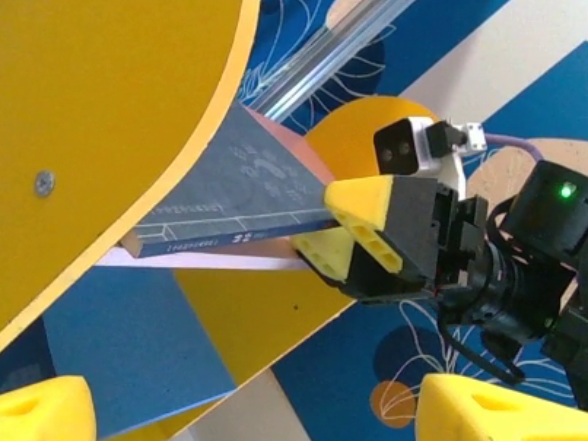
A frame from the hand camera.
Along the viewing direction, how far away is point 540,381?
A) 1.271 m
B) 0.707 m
B)
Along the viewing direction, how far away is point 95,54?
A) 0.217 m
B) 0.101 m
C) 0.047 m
A)
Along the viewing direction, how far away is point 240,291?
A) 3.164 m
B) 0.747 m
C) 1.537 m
B)
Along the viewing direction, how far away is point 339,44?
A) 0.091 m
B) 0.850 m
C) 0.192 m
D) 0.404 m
B)
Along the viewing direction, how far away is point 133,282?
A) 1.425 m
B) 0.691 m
B)
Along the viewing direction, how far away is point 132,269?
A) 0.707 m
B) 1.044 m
A)
